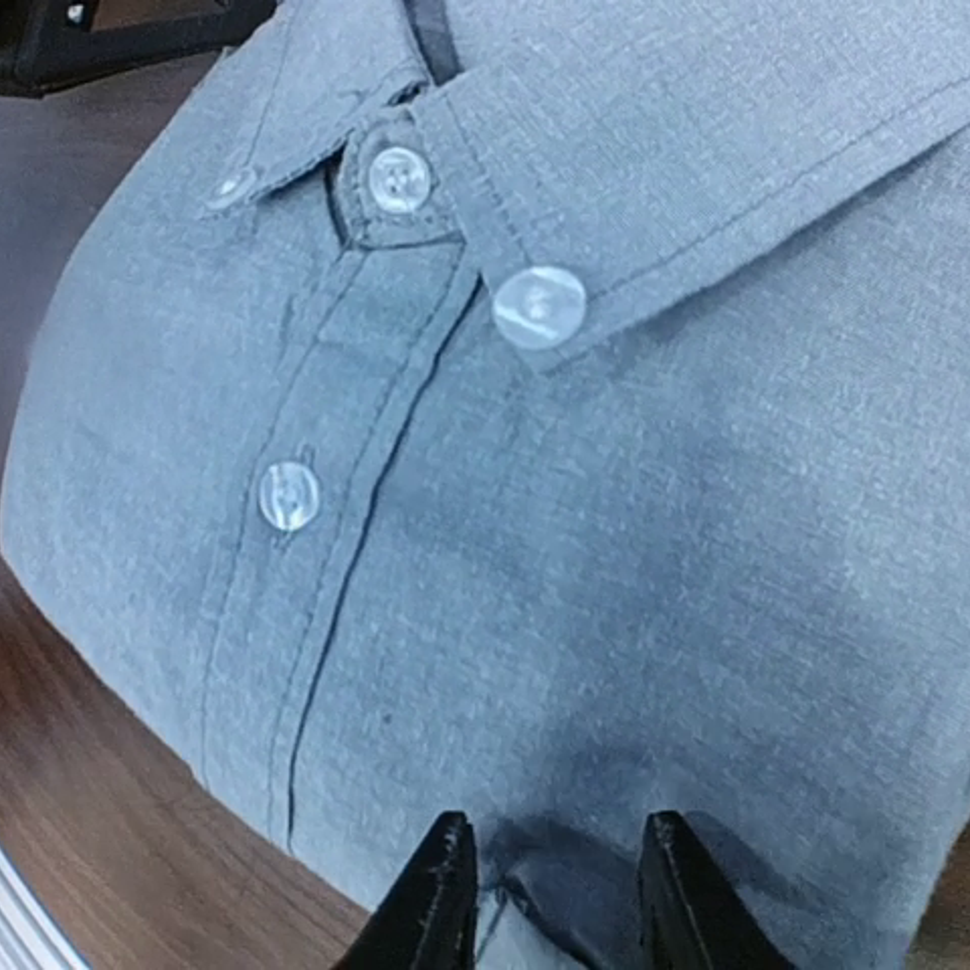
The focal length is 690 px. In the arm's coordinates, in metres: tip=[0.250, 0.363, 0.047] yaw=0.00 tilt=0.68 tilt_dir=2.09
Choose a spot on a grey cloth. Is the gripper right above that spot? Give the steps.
Grey cloth: pixel (736, 556)
Spot straight below the gripper: (558, 847)
Offset right in the picture ~ 0.026 m
Offset up in the picture ~ 0.043 m
Picture right, in the arm's axes = (cos(yaw), sin(yaw)) = (cos(0.00), sin(0.00)) = (1.000, 0.000)
Picture up, in the arm's axes = (-sin(yaw), cos(yaw)) = (0.000, 1.000)
Move = offset right * picture right + offset up * picture up = 0.026 * (1.000, 0.000) + 0.043 * (0.000, 1.000) = (0.026, 0.043) m
Goal = tip + move = (0.250, 0.363) + (0.026, 0.043) = (0.276, 0.406) m
Length of the move = sqrt(0.026**2 + 0.043**2) = 0.050 m
Lined up (within 0.02 m)? 0.050 >= 0.02, so no
